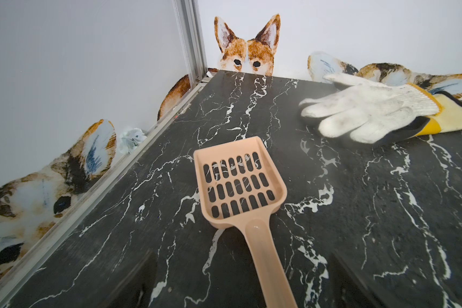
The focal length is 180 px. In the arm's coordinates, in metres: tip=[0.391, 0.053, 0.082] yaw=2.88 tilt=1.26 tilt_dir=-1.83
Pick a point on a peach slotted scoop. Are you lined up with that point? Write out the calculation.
Peach slotted scoop: at (236, 188)
Spot straight below the gripper: (246, 294)
Error right in the image ≈ -0.010 m
Error up in the image ≈ 0.096 m
Image right, in the arm's axes = (cos(yaw), sin(yaw)) = (cos(2.88), sin(2.88)) = (-0.966, 0.259)
Image up, in the arm's axes = (-sin(yaw), cos(yaw)) = (-0.259, -0.966)
Move = error right × image right + error up × image up = -0.010 × (-0.966, 0.259) + 0.096 × (-0.259, -0.966) = (-0.015, -0.095) m
Target = tip + move = (0.391, 0.053) + (-0.015, -0.095) = (0.376, -0.042) m
Length of the move = √((-0.015)² + (-0.095)²) = 0.096 m
Lined up (within 0.02 m)? 0.096 ≥ 0.02, so no
